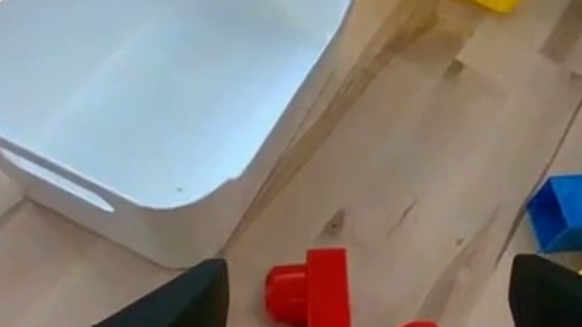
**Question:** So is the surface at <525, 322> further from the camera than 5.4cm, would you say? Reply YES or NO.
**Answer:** YES

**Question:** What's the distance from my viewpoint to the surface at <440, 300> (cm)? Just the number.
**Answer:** 28.4

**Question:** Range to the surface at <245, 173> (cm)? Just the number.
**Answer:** 25.1

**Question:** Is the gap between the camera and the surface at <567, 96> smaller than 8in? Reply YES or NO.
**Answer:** NO

